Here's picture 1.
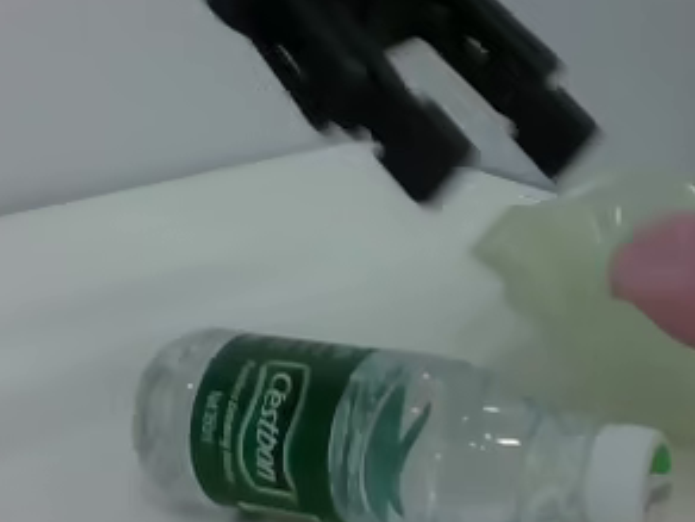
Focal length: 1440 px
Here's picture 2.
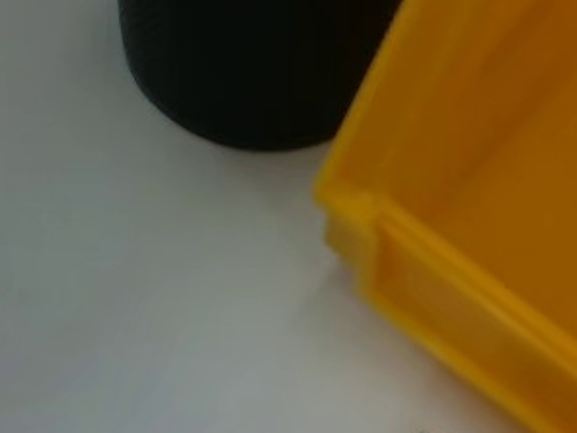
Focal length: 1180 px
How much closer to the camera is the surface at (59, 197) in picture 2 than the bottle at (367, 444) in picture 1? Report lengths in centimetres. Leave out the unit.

13.7

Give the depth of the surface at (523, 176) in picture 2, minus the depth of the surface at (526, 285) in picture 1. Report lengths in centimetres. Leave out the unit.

-26.6

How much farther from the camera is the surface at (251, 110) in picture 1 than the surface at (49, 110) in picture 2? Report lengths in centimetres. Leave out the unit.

68.0

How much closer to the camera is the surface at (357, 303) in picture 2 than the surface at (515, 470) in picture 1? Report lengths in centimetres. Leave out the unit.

13.7

